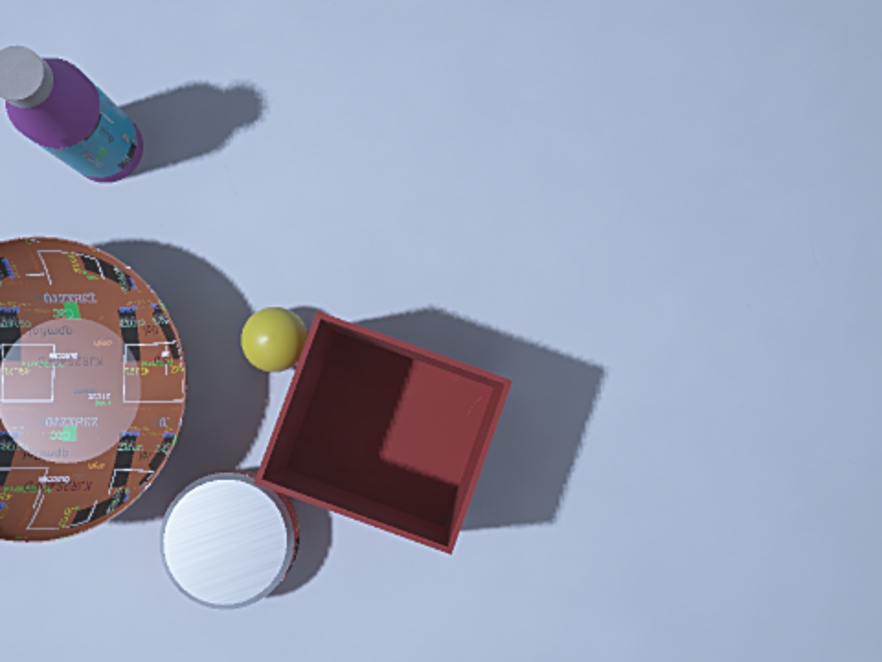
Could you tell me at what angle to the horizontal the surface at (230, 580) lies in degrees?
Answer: 0 deg
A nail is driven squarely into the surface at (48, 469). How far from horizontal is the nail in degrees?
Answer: 55 deg
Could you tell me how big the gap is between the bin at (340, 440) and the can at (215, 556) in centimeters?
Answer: 0.7 centimeters
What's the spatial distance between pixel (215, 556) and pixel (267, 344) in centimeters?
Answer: 13.6 centimeters
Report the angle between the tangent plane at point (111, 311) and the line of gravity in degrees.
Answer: 51 deg
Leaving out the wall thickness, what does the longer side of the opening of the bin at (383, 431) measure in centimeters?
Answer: 11.2 centimeters
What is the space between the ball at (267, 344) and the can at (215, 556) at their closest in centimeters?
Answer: 6.7 centimeters
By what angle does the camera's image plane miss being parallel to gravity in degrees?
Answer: 85 deg
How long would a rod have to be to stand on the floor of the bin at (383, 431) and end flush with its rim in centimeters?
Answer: 9.0 centimeters
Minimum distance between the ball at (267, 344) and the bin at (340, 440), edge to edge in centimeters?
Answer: 0.9 centimeters
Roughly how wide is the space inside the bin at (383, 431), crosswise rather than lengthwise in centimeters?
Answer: 9.7 centimeters
